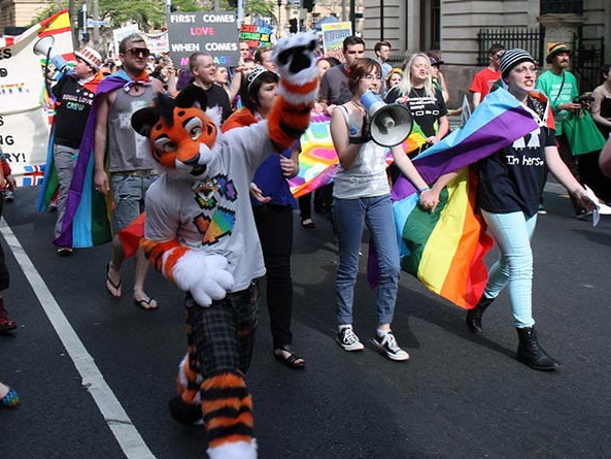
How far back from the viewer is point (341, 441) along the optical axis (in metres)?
4.56

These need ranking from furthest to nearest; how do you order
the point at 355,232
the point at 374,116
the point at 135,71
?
the point at 135,71, the point at 355,232, the point at 374,116

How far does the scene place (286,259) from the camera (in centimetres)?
561

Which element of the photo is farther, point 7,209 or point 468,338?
point 7,209

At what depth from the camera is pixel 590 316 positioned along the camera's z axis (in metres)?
6.60

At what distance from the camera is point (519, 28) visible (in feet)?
83.9

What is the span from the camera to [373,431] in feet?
15.3

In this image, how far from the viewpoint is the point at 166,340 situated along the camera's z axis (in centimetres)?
628

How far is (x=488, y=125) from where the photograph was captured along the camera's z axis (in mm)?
5583

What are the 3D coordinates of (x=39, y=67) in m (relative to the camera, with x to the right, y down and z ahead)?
(-3.48, -2.12, 12.13)

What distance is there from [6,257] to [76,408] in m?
4.37

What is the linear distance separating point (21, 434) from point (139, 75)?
3407 millimetres

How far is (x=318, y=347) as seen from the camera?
607 centimetres

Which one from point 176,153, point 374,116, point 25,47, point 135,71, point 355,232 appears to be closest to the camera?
point 176,153

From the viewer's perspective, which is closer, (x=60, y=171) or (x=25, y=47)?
(x=60, y=171)

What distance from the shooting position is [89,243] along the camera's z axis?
8.12 metres

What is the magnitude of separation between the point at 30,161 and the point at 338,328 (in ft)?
23.9

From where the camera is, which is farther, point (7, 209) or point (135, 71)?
point (7, 209)

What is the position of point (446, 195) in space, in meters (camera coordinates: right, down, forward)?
(0.93, -0.22, 6.09)

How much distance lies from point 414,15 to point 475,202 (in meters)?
26.4

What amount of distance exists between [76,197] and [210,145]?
4146mm

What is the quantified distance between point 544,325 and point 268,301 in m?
2.03

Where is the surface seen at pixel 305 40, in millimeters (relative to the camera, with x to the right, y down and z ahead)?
(0, -749, 3672)
